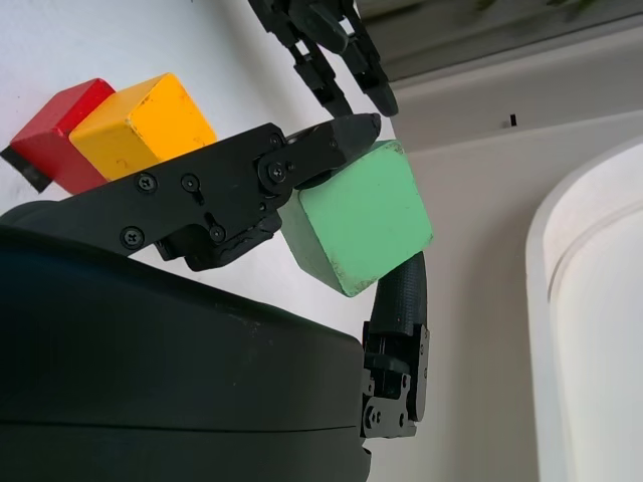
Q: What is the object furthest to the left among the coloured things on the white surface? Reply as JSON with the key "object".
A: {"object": "red block"}
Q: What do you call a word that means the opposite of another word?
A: A word that means the opposite of another is called an antonym.
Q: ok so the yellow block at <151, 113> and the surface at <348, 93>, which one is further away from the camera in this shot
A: The farther one is the surface at <348, 93>.
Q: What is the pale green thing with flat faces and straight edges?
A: It's a green block.
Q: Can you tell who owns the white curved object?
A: No, I can't tell from the photo who owns it.
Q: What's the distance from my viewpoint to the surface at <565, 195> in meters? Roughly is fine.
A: Close to 0.83 m.
